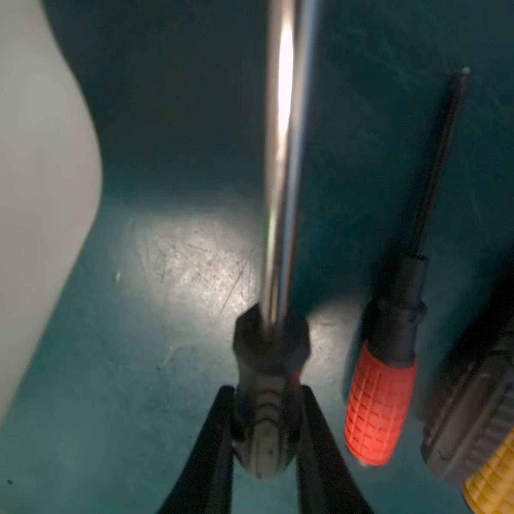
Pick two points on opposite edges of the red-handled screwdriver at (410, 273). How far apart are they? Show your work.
Real size ≈ 12.0 cm
Edges: (363, 462), (460, 73)
Apparent size = √((460 - 363)² + (462 - 73)²) = 401 px
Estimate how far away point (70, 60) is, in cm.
9.6
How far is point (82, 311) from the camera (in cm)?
13.0
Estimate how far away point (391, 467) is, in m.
0.126
